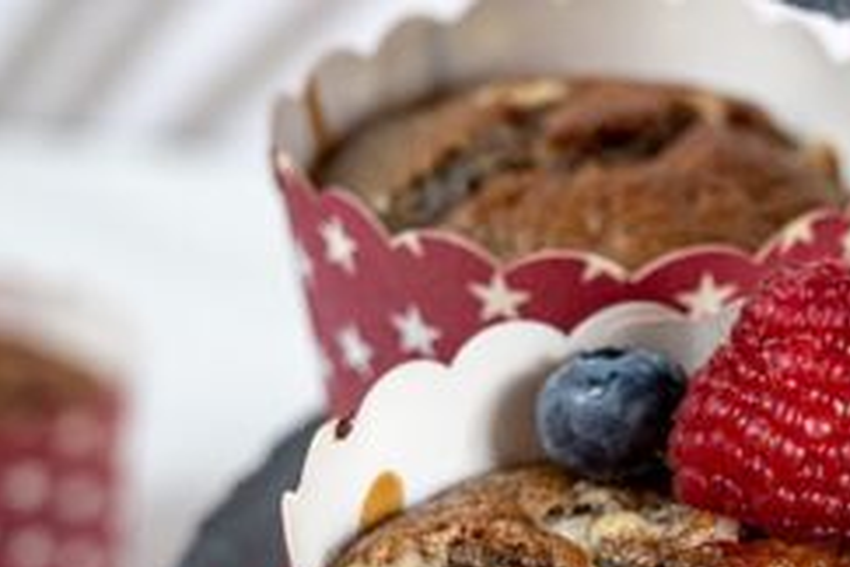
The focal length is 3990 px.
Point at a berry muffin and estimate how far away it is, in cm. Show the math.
Position in the image: (585, 166)
Edge pixels: (327, 159), (837, 173)
Size in pixels = √((837 - 327)² + (173 - 159)²) = 510 px
Physical size ≈ 6.0 cm
Distance = focal length × physical size / size in pixels = 3990 × 6.0 / 510 = 46.9 cm
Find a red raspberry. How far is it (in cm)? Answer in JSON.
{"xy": [813, 411], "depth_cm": 38.8}
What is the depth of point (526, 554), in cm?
40.0
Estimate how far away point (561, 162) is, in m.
0.473
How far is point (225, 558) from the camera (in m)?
0.486
